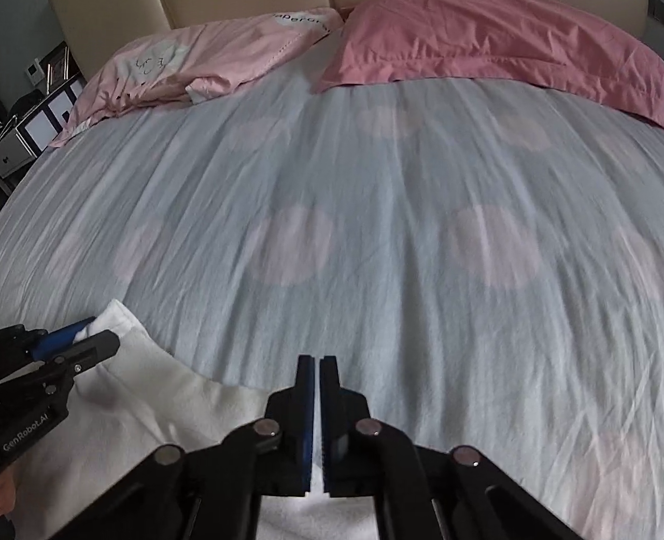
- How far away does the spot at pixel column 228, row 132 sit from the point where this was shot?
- 13.9 in
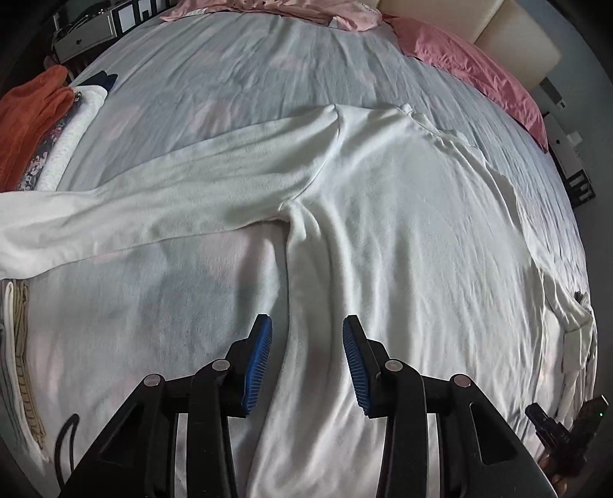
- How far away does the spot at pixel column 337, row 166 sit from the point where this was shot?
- 9.4 in
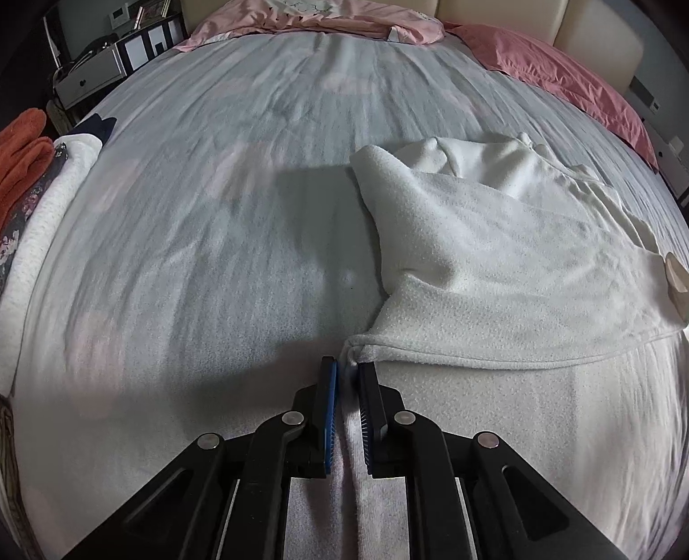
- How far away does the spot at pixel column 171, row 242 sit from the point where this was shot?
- 6.1 in
